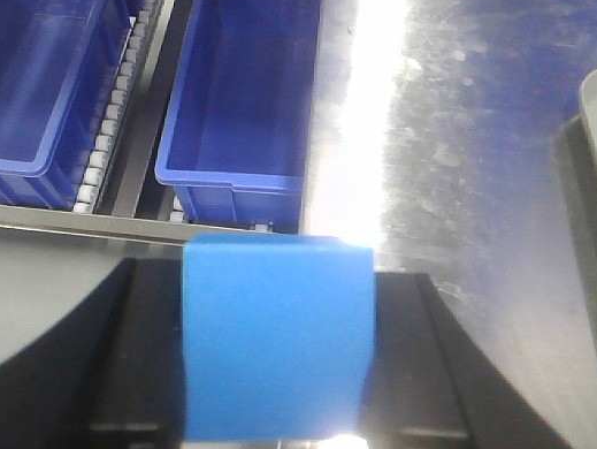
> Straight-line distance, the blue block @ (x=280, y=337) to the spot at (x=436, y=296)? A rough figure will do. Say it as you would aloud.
three centimetres
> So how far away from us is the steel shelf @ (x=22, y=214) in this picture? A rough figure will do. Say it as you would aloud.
eighty-nine centimetres
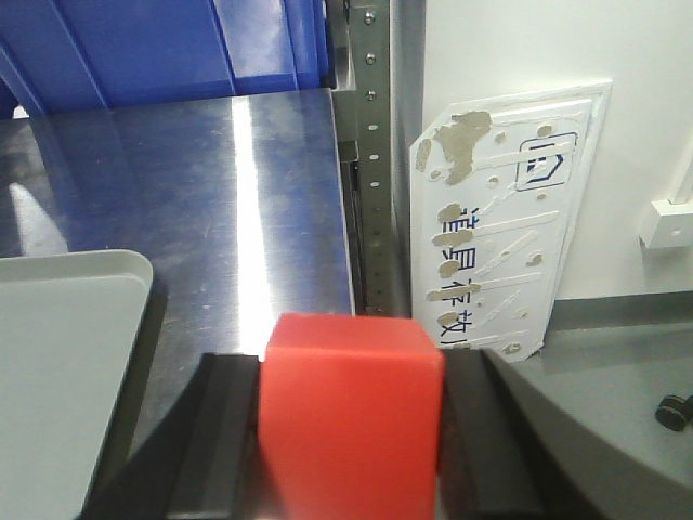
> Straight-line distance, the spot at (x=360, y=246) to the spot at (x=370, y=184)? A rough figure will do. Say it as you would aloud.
thirteen centimetres
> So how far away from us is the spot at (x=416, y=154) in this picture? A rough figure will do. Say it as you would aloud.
eighty-two centimetres
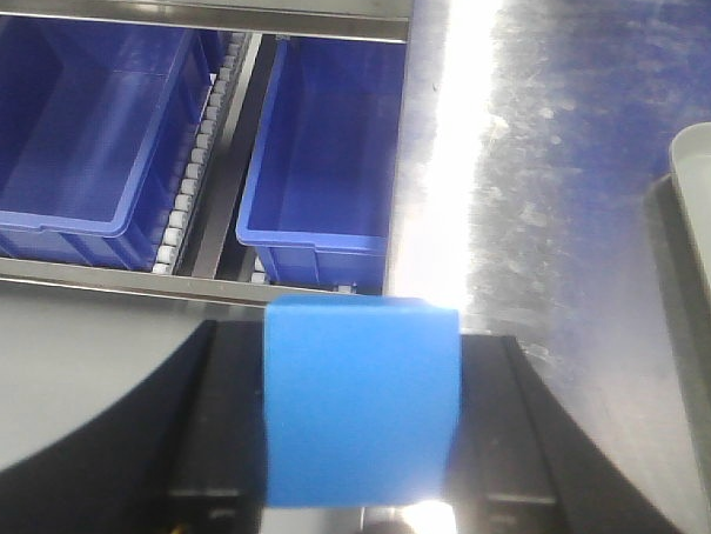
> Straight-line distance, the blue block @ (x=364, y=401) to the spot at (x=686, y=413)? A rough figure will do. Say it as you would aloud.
twenty-one centimetres
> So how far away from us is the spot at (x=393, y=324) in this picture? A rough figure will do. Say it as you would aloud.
ten centimetres
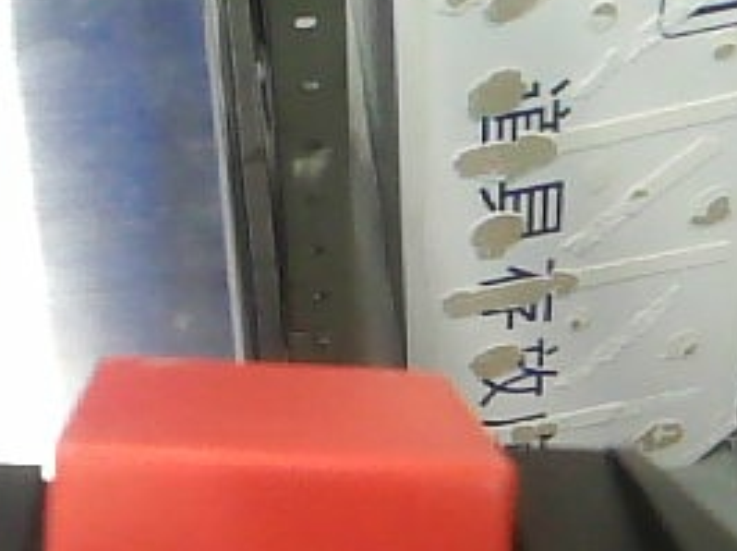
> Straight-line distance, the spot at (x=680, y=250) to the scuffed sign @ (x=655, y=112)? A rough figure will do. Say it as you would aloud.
fourteen centimetres
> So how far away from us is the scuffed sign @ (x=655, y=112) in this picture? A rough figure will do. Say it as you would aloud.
ninety-six centimetres
